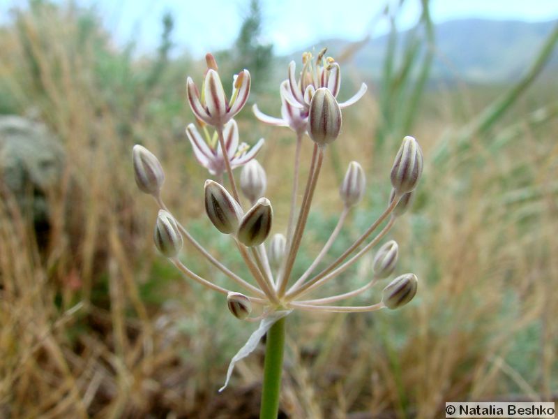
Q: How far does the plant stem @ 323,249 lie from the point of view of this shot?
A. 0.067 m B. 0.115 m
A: B.
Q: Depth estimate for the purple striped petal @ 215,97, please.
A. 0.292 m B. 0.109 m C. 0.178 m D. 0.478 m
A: B.
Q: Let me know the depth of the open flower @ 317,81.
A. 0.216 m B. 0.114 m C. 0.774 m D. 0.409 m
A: B.
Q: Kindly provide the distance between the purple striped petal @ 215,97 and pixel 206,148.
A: 0.010 m.
